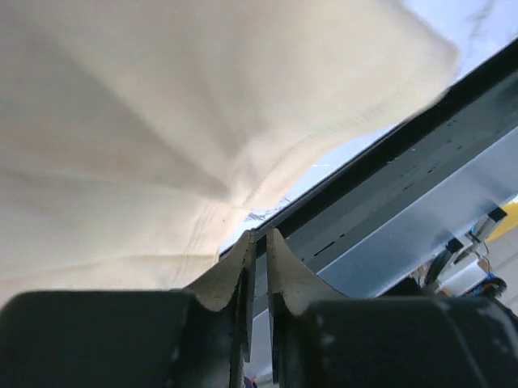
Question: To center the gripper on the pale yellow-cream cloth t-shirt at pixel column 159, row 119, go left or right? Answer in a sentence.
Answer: Measured against the claw, the pale yellow-cream cloth t-shirt at pixel column 159, row 119 lies left.

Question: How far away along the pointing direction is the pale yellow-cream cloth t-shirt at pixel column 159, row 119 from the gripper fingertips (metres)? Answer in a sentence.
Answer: Only counting the approach direction, the pale yellow-cream cloth t-shirt at pixel column 159, row 119 is forward of the fingertip plane by 0.017 metres.

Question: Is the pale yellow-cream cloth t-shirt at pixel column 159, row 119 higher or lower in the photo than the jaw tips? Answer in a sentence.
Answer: The pale yellow-cream cloth t-shirt at pixel column 159, row 119 is higher in the photo.

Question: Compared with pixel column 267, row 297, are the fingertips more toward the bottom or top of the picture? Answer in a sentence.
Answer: The fingertips are nearer the top of the picture than pixel column 267, row 297.

